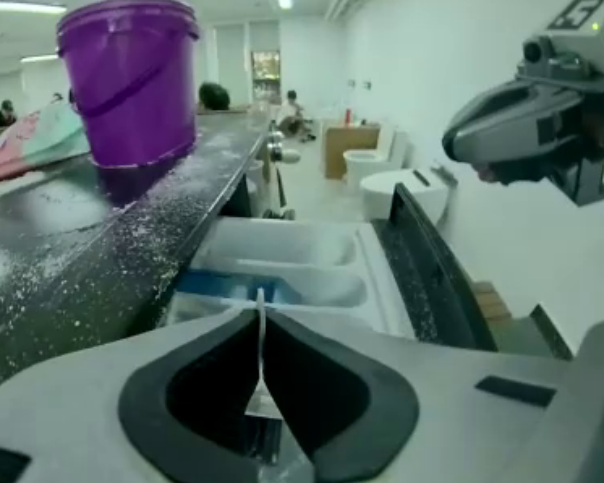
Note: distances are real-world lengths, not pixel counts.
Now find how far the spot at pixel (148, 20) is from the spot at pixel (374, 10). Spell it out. Fourteen feet
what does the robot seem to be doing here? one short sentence It seems to be moving a metal utensil into or out of a divided tray in an open drawer.
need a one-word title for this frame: Tidying
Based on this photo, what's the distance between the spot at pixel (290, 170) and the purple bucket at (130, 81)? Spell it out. Ten feet
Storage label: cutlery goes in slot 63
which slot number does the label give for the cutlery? Slot 63
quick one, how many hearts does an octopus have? Three hearts
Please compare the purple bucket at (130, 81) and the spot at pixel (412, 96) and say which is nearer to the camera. The purple bucket at (130, 81)
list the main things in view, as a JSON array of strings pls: ["purple bucket", "dark countertop", "open drawer", "white divided tray", "metal utensil", "gripper", "toilets", "pastel cloth"]
